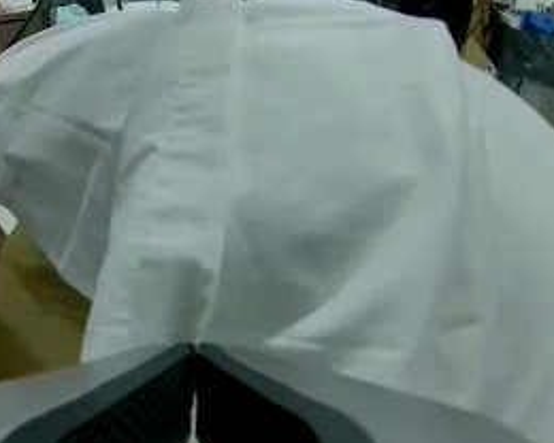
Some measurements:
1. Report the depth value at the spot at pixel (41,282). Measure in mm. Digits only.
260
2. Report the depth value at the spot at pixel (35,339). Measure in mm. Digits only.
228
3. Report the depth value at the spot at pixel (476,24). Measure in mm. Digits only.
1143
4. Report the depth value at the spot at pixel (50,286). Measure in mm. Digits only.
260
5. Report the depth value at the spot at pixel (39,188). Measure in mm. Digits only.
167
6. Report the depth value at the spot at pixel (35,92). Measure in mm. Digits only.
172
